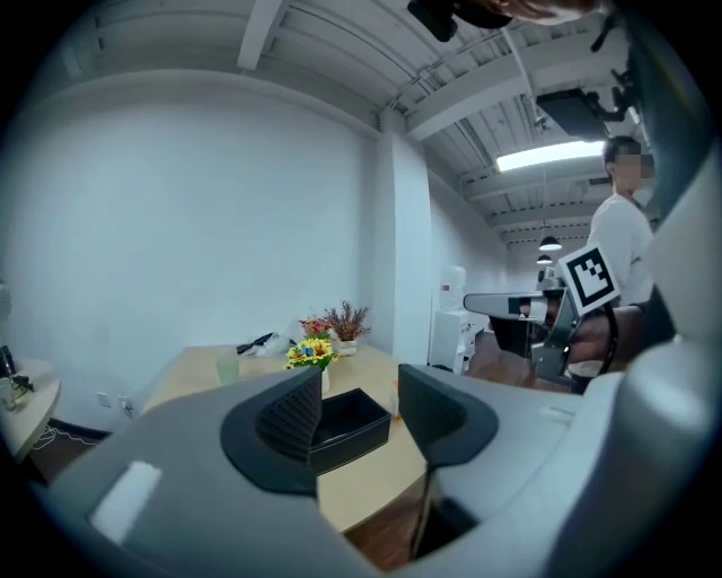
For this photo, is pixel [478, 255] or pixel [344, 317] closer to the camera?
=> pixel [344, 317]
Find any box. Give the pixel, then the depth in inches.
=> [349, 420], 15.5in
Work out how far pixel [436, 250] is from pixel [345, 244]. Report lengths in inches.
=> 55.2in
